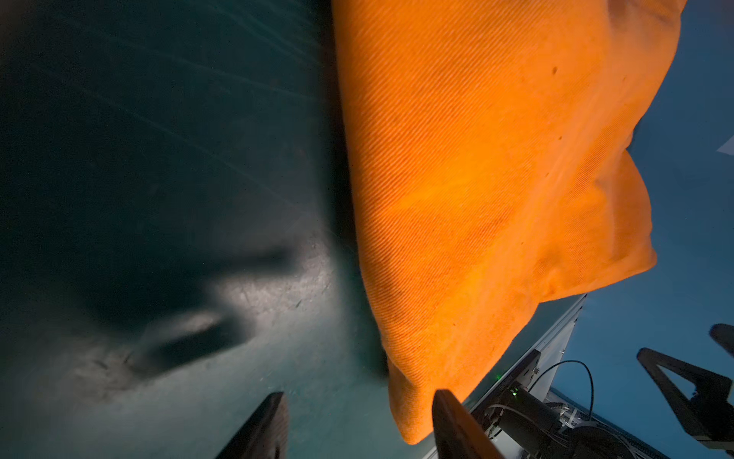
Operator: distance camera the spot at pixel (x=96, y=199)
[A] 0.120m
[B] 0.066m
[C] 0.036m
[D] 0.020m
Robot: [B]
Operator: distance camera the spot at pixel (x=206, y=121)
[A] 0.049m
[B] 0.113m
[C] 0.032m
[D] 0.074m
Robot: [D]
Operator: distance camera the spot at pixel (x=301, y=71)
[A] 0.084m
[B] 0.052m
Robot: [A]
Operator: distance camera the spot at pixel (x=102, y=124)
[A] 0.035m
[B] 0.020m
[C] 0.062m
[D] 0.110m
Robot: [C]
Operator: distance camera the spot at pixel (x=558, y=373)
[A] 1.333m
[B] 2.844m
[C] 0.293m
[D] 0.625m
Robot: [D]
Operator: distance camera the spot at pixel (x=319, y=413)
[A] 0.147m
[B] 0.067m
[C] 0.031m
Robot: [A]
